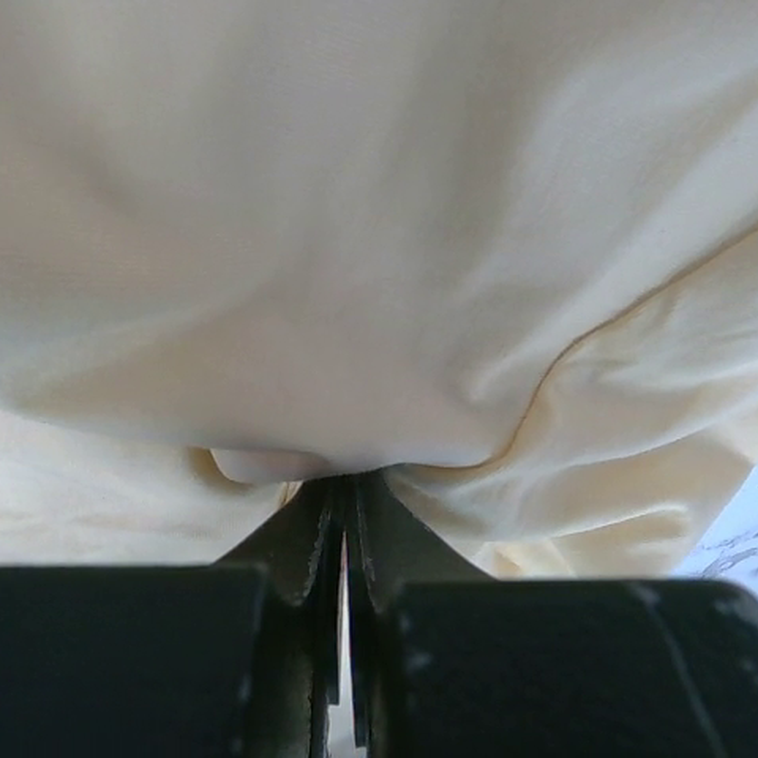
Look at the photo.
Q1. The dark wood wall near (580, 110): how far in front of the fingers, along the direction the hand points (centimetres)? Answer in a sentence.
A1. I don't see the dark wood wall anywhere in the frame.

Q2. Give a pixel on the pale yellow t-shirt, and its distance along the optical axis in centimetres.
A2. (311, 206), 10.0 cm

